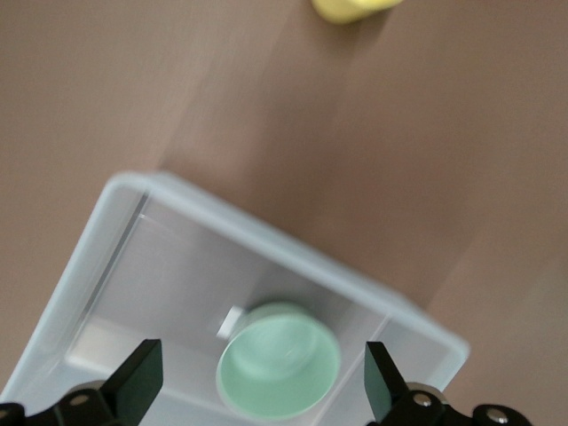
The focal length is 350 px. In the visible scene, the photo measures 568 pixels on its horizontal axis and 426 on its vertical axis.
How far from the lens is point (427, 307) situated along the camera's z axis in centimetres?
40.1

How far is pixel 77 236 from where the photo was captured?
316 mm

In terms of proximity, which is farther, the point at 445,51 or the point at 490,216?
the point at 490,216

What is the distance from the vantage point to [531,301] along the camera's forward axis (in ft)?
1.394

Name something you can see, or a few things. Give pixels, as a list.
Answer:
- clear bin [116,231]

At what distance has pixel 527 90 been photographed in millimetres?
350

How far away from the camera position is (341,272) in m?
0.333

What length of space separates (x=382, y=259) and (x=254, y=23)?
26.3cm

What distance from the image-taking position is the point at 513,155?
0.367m

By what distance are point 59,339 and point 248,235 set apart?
0.654 ft

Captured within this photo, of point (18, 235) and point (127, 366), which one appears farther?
point (18, 235)

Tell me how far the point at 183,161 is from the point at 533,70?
1.181 feet

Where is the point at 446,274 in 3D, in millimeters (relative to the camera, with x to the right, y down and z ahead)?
(184, 66, 393)

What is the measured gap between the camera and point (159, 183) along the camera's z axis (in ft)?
0.748

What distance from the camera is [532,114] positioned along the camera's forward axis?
0.358 metres

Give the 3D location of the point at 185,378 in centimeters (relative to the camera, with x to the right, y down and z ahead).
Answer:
(-10.9, 17.6, 37.1)

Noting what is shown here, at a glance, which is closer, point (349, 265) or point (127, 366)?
point (127, 366)

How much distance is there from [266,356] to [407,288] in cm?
17.6
